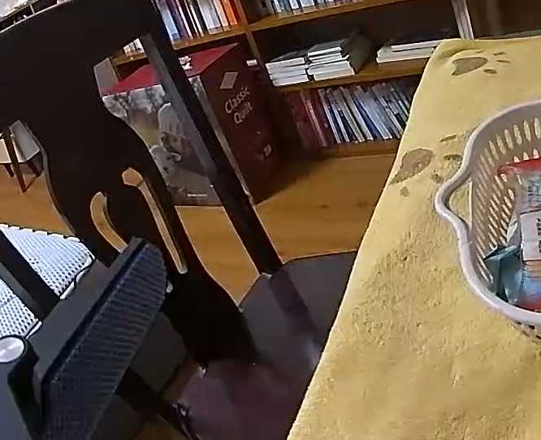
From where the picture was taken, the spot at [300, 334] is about 71.3 cm away.
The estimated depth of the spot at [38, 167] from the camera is 315.1 cm.
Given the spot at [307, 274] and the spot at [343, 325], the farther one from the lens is the spot at [307, 274].
